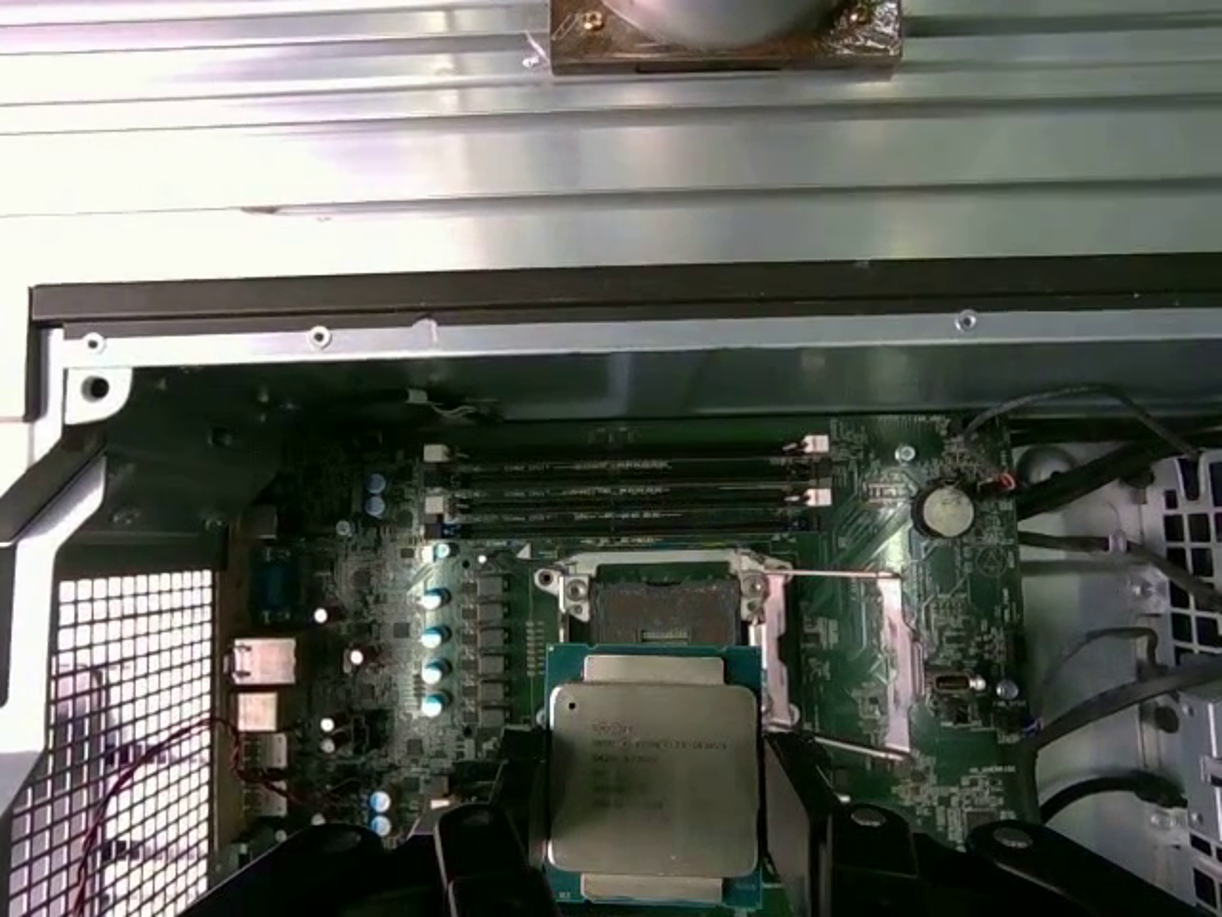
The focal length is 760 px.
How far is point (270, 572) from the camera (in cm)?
30.0
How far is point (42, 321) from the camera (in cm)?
16.4
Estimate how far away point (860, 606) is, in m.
0.30
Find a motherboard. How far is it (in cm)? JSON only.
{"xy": [842, 545], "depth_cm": 30.3}
